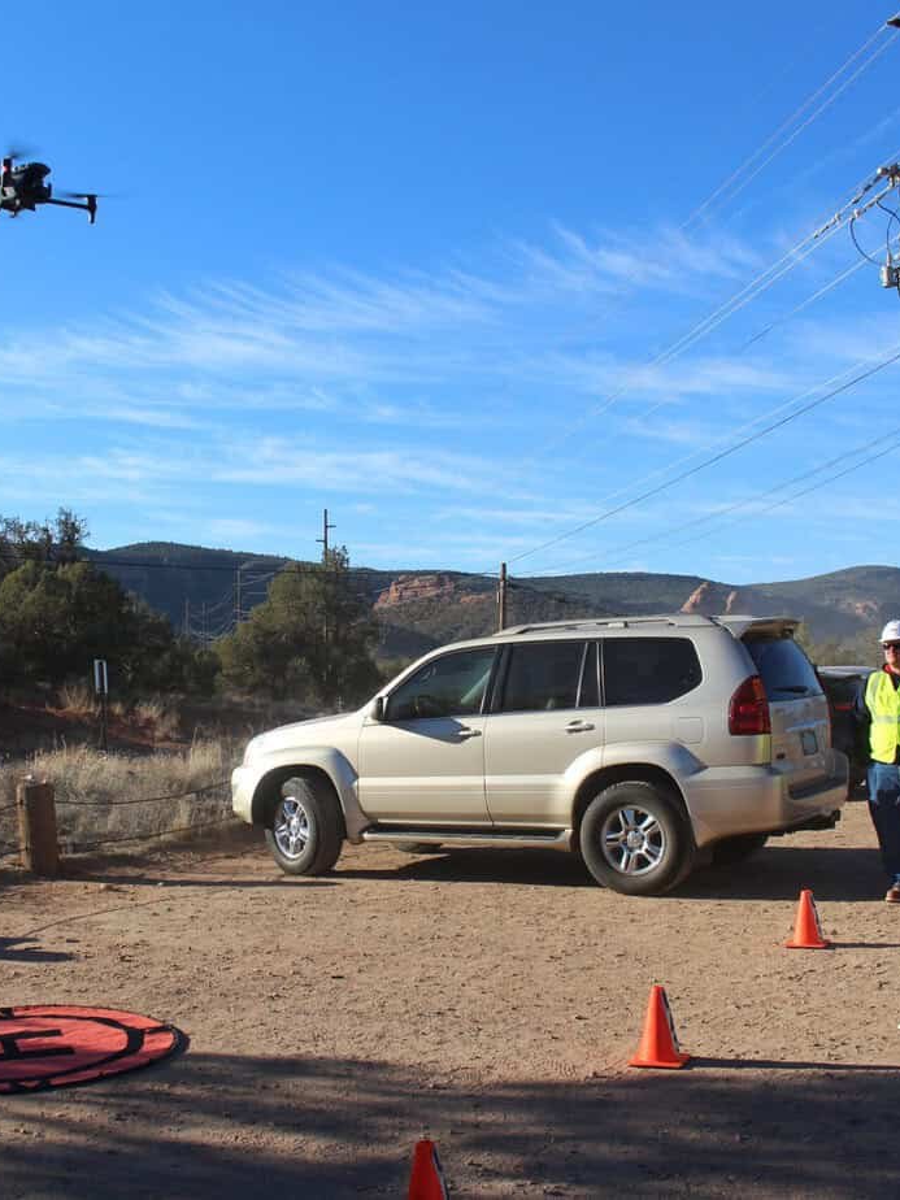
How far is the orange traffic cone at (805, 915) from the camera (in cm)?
811.7
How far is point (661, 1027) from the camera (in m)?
5.801
